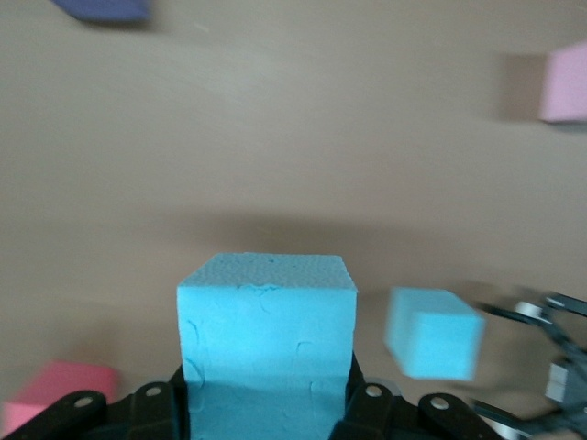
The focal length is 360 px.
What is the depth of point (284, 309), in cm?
11.4
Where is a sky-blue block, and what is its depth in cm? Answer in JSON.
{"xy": [433, 330], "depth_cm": 30.2}
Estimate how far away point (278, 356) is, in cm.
11.5
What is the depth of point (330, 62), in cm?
30.9
